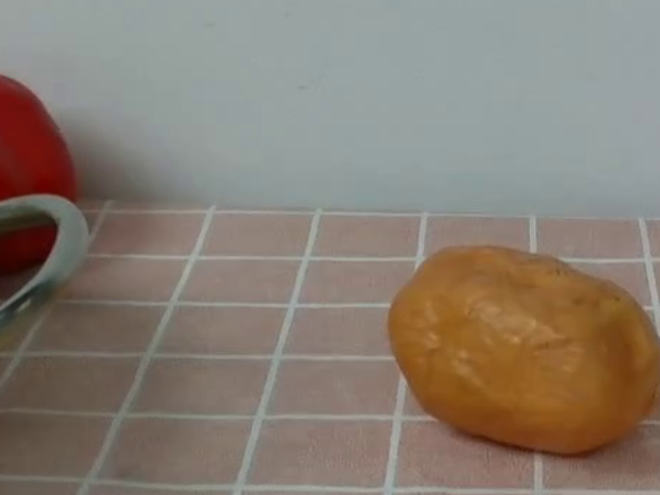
(1) Which sits further from the lens, the point at (242, 238) or the point at (243, 462)?
Solution: point at (242, 238)
(2) Which sits further from the lens, the point at (155, 413) or the point at (83, 62)?
Solution: point at (83, 62)
(3) Which sits further from the lens, the point at (185, 58) or the point at (73, 436)?
Solution: point at (185, 58)
(4) So is the point at (67, 138) further from the camera than 45 centimetres, would you say?
Solution: yes
(5) Kindly provide the distance between the point at (185, 58) and the point at (73, 436). (in centimeters) Number only.
Solution: 19.5
